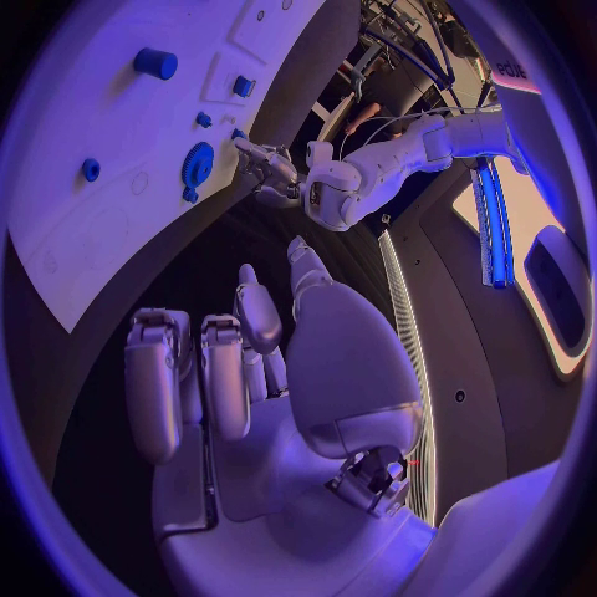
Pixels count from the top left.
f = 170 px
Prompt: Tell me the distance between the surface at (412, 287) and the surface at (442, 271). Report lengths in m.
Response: 0.378

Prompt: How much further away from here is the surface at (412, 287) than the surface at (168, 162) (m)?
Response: 1.490

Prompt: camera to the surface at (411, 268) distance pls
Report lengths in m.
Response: 1.756

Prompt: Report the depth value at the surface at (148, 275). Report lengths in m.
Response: 0.253

